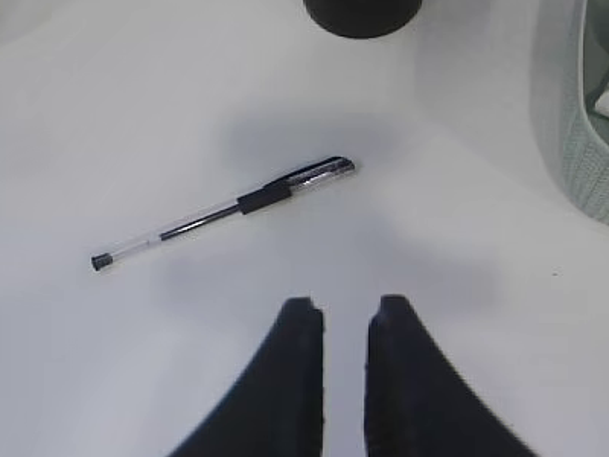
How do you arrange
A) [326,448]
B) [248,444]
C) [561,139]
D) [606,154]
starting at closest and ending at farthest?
[248,444] → [606,154] → [326,448] → [561,139]

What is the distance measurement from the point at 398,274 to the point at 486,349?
5.8 centimetres

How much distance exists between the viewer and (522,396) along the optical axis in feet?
1.212

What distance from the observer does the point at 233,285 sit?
0.406 m

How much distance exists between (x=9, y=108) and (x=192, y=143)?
11.7 centimetres

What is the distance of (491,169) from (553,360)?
0.354 ft

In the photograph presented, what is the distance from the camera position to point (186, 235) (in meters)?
0.419

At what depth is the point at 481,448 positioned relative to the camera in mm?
77

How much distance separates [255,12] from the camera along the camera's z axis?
47.1 centimetres

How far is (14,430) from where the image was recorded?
1.281 feet

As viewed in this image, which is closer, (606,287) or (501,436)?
(501,436)

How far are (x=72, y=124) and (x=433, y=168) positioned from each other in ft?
0.709

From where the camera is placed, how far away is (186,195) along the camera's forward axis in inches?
16.85

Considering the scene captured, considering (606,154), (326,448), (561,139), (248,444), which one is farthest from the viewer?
(561,139)

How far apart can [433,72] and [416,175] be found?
70 mm

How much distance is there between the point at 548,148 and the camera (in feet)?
1.366

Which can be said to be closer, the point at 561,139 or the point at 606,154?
the point at 606,154

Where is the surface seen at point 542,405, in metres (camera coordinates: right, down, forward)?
(0.115, 0.086, 0.367)

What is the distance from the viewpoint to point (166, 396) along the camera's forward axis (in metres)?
0.388

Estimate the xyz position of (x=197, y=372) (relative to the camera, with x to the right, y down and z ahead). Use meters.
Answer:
(-0.054, 0.072, 0.391)

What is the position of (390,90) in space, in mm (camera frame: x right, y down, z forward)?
(51, -82, 440)

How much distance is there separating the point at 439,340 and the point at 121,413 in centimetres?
16.2
